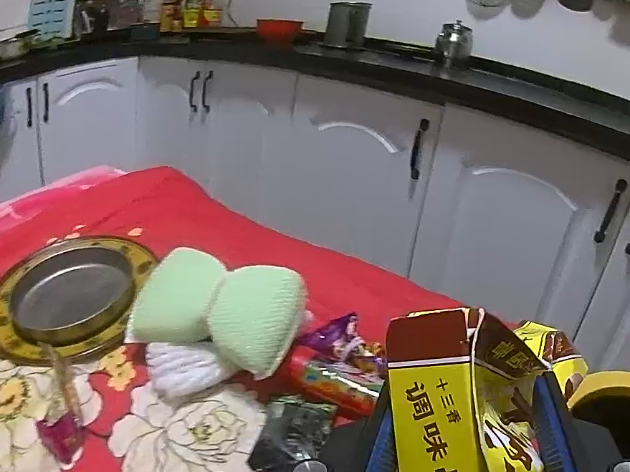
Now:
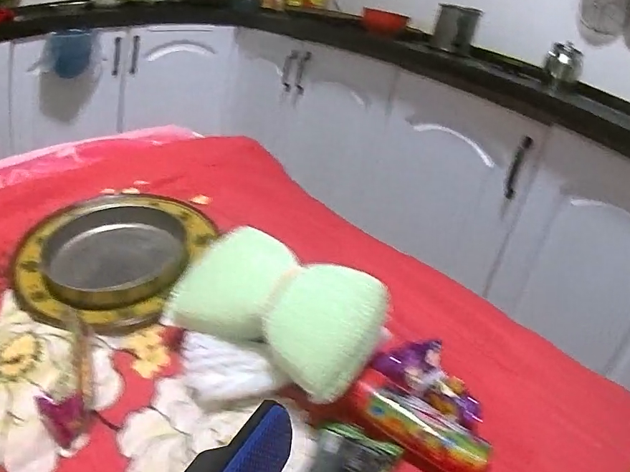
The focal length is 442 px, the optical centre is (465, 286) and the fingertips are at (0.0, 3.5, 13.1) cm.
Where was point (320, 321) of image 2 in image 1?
[252, 313]
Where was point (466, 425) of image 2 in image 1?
[385, 377]
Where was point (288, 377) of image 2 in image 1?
[235, 364]
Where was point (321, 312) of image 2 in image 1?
[252, 306]
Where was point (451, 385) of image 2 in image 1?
[370, 348]
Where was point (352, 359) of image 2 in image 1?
[283, 340]
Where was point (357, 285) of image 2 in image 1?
[278, 278]
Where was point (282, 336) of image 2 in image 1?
[224, 332]
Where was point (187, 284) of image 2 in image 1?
[140, 305]
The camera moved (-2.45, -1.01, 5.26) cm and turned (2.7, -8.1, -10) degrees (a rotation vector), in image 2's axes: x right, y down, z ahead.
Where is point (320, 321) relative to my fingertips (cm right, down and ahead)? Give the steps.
Same point in image 1: (252, 313)
Lens distortion: too large to triangulate
Estimated depth ≈ 23.6 cm
Right of the camera ≈ -8.1 cm
Down from the camera ≈ 1.9 cm
Offset = (right, down, depth) − fingertips = (-8.1, 1.9, 23.6) − (0.0, 3.5, 13.1) = (-8.1, -1.6, 10.5) cm
Between the fingers? no
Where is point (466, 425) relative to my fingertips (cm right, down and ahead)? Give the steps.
Same point in image 1: (385, 377)
Lens distortion: small
Corrected for the turn = (385, 377) rotated by (-2.7, 8.1, 10) degrees = (431, 387)
Shift in y = 387 − 425 = -38 px
Pixels from centre = 387 − 286 = 101 px
Depth = (focal length × move down − pixels from centre × move ahead) ÷ shift = (442 × (-1.01) − 101 × 5.26) ÷ (-38) = (-446.42 − 531.26) ÷ (-38) = -977.68 ÷ (-38) = 25.7 cm
Right of the camera ≈ 0.1 cm
Down from the camera ≈ 8.4 cm
Offset = (right, down, depth) − fingertips = (0.1, 8.4, 25.7) − (0.0, 3.5, 13.1) = (0.1, 4.9, 12.6) cm
Between the fingers? no
